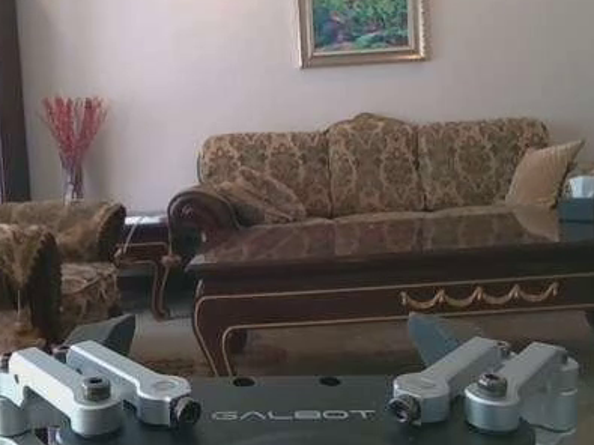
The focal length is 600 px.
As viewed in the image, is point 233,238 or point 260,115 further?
point 260,115

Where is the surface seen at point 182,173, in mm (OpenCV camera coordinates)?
(-716, -305, 3655)

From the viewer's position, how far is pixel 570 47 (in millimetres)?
3732

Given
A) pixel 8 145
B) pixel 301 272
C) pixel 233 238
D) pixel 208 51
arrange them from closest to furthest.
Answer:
1. pixel 301 272
2. pixel 233 238
3. pixel 8 145
4. pixel 208 51

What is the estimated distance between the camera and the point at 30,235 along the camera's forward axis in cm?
140.1

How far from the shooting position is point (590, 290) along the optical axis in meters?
1.761

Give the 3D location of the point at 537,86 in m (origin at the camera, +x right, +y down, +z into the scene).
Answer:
(1.475, -0.842, 3.740)

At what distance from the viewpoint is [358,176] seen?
3417mm

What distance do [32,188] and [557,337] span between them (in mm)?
2994

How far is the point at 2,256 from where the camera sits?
132.1cm

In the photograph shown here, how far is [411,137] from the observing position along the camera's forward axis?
3486mm

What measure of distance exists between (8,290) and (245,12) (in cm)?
270.3

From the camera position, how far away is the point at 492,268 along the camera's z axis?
1731mm

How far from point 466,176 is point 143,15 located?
2159mm

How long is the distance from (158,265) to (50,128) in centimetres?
139.6

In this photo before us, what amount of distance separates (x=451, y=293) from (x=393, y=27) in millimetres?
2373

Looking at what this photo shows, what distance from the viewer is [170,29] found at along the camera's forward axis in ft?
11.694

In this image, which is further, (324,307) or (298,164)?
(298,164)

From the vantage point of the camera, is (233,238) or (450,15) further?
(450,15)

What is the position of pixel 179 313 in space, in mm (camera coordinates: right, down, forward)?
(-608, 469, 3049)

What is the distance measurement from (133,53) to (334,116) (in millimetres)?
1314

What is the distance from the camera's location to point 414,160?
11.360 feet

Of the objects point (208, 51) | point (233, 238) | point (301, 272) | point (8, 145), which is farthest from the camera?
point (208, 51)
